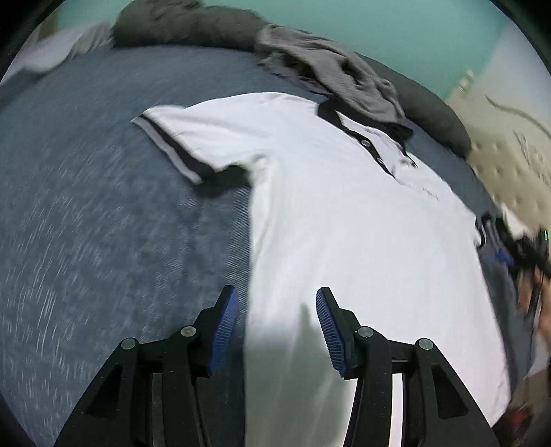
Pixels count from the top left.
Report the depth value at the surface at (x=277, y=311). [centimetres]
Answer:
14.6
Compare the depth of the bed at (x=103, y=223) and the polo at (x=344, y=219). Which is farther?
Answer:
polo
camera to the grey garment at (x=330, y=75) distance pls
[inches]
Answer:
17.9
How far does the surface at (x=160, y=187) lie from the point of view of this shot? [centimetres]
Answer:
16.6
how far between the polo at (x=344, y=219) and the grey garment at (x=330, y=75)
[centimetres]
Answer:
49.7
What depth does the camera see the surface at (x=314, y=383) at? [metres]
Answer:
0.122
